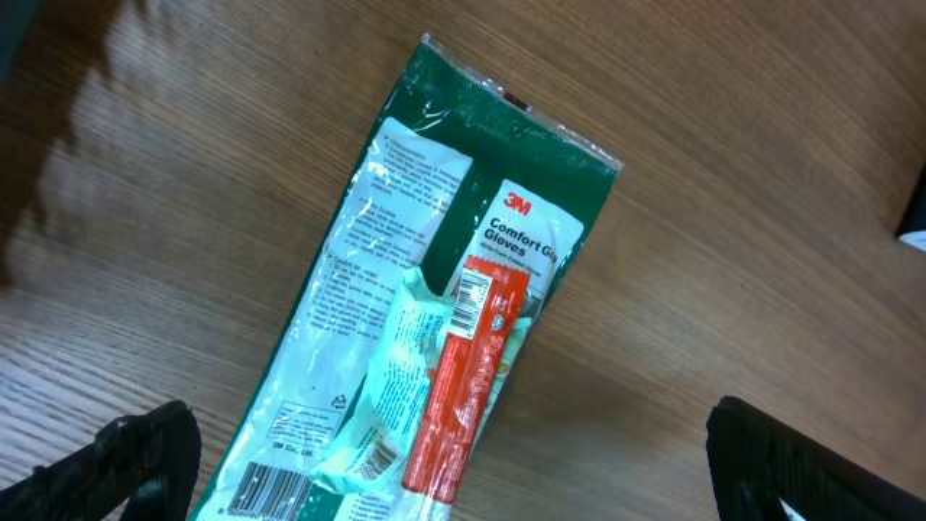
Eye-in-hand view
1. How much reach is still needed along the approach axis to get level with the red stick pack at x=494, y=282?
12.8 centimetres.
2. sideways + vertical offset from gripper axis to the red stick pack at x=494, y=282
Right 1.4 centimetres, down 3.6 centimetres.
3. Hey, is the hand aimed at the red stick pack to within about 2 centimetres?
No.
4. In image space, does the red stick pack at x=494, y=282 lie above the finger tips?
Yes.
